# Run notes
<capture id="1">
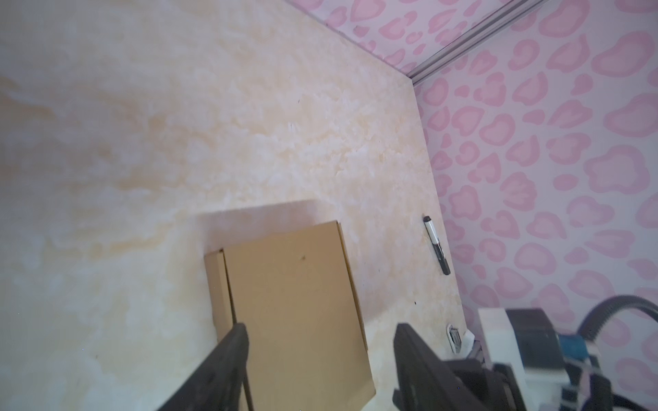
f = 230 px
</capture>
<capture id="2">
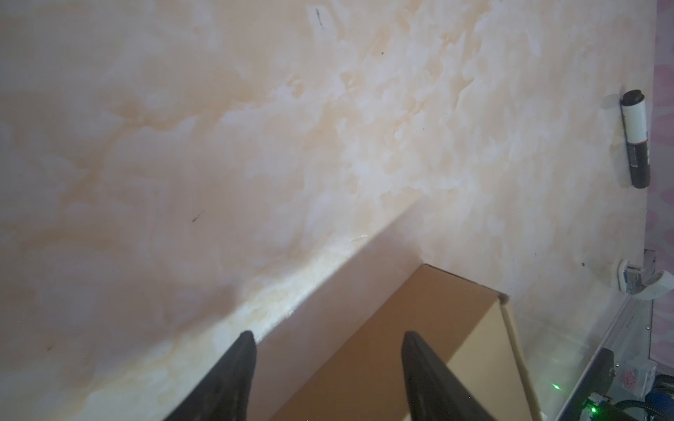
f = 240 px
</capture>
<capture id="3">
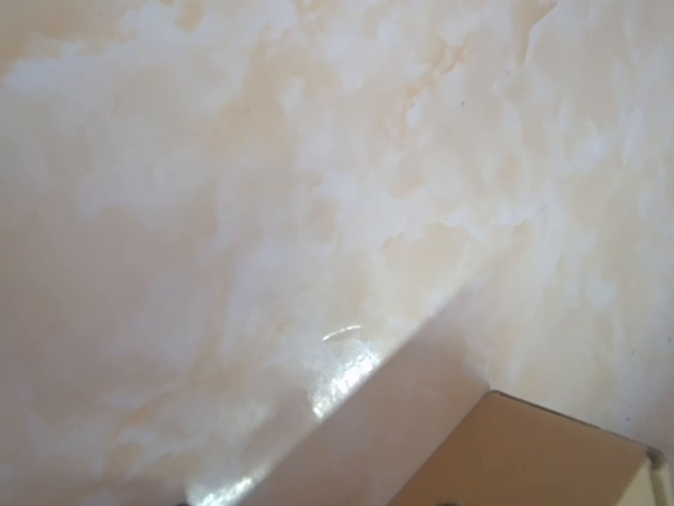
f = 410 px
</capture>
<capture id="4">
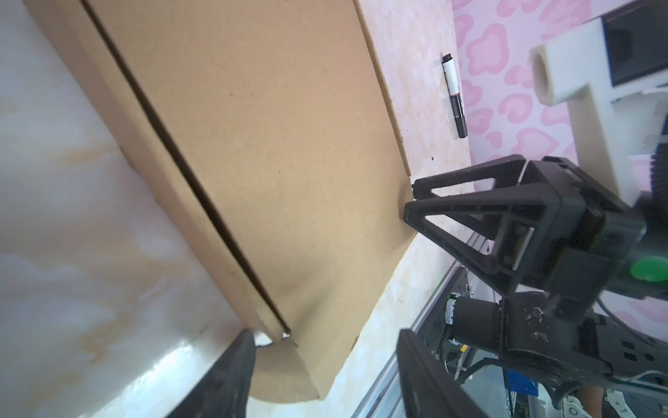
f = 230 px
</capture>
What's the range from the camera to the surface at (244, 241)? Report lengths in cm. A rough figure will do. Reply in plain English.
Around 9cm.
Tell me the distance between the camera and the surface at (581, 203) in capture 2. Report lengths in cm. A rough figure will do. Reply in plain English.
Maybe 26cm.
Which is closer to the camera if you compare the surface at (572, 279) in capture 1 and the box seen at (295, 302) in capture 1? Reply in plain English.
It's the box seen at (295, 302) in capture 1.
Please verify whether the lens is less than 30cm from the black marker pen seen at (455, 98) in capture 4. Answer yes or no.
No
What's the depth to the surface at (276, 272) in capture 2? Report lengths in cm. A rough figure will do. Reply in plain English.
12cm.
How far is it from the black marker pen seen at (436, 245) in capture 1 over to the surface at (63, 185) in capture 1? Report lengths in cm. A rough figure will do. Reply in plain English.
Estimated: 62cm.
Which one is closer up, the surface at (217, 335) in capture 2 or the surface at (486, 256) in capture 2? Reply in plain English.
The surface at (217, 335) in capture 2, it seems.
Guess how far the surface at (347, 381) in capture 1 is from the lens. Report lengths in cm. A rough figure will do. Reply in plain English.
It's roughly 26cm from the lens.
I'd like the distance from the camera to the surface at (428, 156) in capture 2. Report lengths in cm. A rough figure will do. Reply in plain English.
15cm from the camera.
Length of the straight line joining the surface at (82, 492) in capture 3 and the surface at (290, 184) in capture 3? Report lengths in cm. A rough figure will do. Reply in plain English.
They're about 8cm apart.
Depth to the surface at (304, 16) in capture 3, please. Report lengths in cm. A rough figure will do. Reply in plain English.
Somewhere near 10cm.
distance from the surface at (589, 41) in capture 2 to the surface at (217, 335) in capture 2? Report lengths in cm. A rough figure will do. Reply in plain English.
Looks like 38cm.
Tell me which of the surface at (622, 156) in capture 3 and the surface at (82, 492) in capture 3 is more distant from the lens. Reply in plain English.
Farther: the surface at (622, 156) in capture 3
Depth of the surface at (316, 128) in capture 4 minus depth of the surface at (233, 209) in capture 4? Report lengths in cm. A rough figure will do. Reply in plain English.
About 3cm further away.
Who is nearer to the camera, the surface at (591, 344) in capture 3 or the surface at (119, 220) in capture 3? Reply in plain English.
The surface at (119, 220) in capture 3 is in front.
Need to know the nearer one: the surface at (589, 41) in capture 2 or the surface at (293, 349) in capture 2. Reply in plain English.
The surface at (293, 349) in capture 2 is in front.
